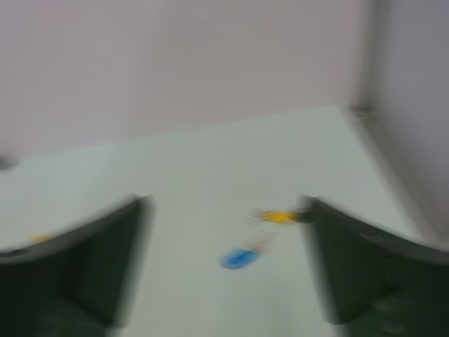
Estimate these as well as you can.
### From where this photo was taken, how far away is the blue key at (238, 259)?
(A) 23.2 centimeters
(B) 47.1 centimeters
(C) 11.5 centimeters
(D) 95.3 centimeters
(B) 47.1 centimeters

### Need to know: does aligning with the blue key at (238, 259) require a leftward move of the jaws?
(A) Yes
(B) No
(B) No

